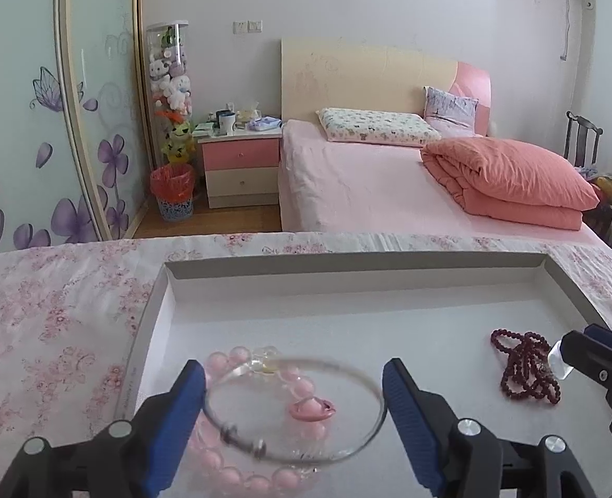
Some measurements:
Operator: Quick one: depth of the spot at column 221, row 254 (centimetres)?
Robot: 26.9 cm
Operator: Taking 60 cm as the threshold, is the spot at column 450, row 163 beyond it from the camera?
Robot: Yes
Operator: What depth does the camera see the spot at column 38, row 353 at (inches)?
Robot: 6.4 in
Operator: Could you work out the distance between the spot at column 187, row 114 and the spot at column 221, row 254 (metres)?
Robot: 1.802 m
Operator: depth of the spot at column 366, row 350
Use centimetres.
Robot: 18.6 cm
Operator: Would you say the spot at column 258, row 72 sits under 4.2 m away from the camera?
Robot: Yes
